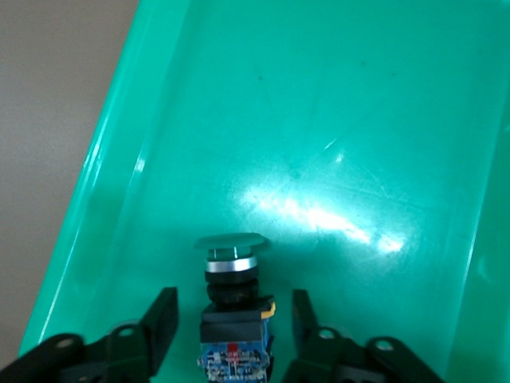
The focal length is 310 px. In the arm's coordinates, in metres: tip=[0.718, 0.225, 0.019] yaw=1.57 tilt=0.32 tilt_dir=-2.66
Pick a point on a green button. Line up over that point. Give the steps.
Green button: at (233, 299)
Where the gripper would land: (236, 305)
Offset right in the picture ≈ 0.000 m
Offset up in the picture ≈ 0.004 m
Picture right, in the arm's axes = (cos(yaw), sin(yaw)) = (cos(1.57), sin(1.57)) = (0.001, 1.000)
Picture up, in the arm's axes = (-sin(yaw), cos(yaw)) = (-1.000, 0.001)
Move = offset right × picture right + offset up × picture up = 0.000 × (0.001, 1.000) + 0.004 × (-1.000, 0.001) = (-0.004, 0.000) m
New position = tip + move = (0.718, 0.225) + (-0.004, 0.000) = (0.714, 0.225) m
Distance to move = √((-0.004)² + 0.000²) = 0.004 m
Already lined up (within 0.02 m)? 0.004 < 0.02, so yes
